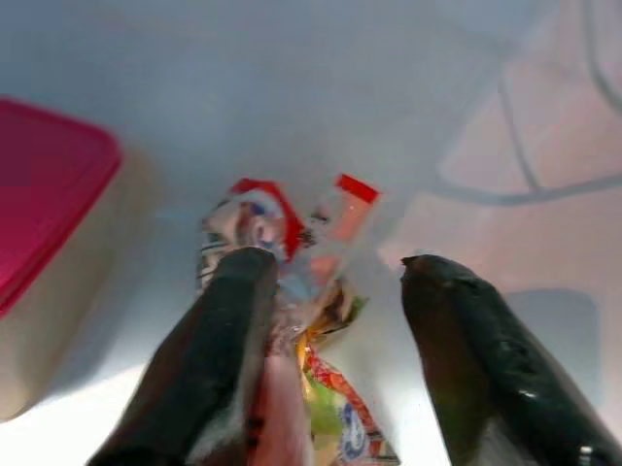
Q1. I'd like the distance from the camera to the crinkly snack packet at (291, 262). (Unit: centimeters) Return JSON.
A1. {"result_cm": 11.5}

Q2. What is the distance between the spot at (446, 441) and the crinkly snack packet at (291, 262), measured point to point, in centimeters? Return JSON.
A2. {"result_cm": 6.0}

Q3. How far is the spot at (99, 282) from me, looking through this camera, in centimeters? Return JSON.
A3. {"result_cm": 13.8}

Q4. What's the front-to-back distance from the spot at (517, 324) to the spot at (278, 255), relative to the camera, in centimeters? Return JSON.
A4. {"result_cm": 4.9}

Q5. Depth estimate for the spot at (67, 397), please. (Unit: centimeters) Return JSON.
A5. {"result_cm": 11.9}

